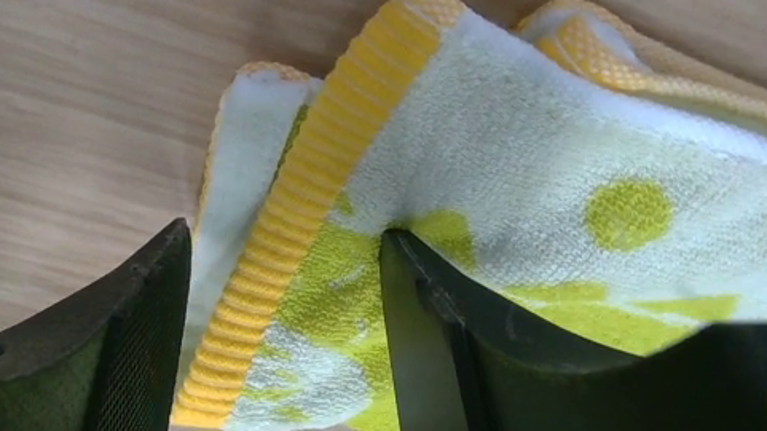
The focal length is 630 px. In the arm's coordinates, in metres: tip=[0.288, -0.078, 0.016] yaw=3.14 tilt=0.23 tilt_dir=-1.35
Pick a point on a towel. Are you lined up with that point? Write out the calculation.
Towel: at (574, 166)
Going straight down, the gripper lands at: (290, 239)
Offset right in the picture ~ 0.057 m
Offset up in the picture ~ 0.030 m
Picture right, in the arm's axes = (cos(yaw), sin(yaw)) = (cos(3.14), sin(3.14)) = (-1.000, 0.002)
Picture up, in the arm's axes = (-sin(yaw), cos(yaw)) = (-0.002, -1.000)
Move = offset right * picture right + offset up * picture up = 0.057 * (-1.000, 0.002) + 0.030 * (-0.002, -1.000) = (-0.057, -0.030) m
New position = tip + move = (0.288, -0.078) + (-0.057, -0.030) = (0.231, -0.108) m
Length of the move = sqrt((-0.057)**2 + (-0.030)**2) = 0.064 m
Lined up (within 0.02 m)? 0.064 >= 0.02, so no
